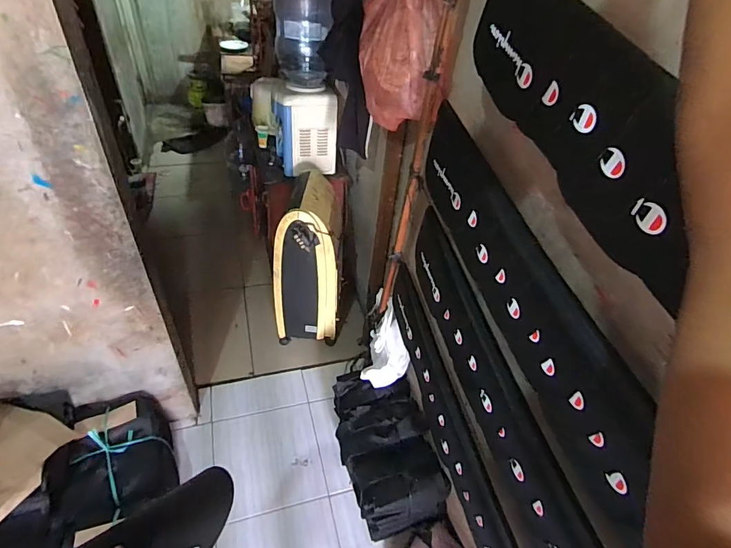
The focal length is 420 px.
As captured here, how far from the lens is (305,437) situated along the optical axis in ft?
5.384

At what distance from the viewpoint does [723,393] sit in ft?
0.617

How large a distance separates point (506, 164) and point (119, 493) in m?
1.390

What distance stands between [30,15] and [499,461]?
125.9cm

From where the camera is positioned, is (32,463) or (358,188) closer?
(32,463)

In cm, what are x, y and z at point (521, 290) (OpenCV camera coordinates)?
(27.2, 2.9, 73.1)

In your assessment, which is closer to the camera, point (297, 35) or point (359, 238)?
point (297, 35)

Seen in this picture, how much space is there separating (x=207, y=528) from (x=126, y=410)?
90.0cm

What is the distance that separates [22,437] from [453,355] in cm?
118.5

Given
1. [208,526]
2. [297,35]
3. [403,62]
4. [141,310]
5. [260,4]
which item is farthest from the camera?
[260,4]

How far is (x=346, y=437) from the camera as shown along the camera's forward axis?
4.962 ft

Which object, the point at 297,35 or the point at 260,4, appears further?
the point at 260,4

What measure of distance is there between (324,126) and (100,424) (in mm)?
1379

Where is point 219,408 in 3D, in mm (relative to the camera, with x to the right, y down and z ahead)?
(-591, 547, 1702)

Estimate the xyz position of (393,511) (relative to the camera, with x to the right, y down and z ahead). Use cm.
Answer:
(9.1, 77.4, 136.7)

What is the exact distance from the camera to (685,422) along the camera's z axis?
0.653ft

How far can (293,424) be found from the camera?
1.679 metres

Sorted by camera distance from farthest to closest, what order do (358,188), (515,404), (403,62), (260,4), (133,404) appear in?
(260,4)
(358,188)
(133,404)
(403,62)
(515,404)

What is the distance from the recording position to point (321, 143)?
1860 millimetres

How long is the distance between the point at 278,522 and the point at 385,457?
40.5cm

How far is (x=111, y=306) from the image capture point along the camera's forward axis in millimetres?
1237

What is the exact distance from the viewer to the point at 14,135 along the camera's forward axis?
0.900 metres

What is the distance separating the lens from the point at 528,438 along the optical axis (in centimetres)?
79.0
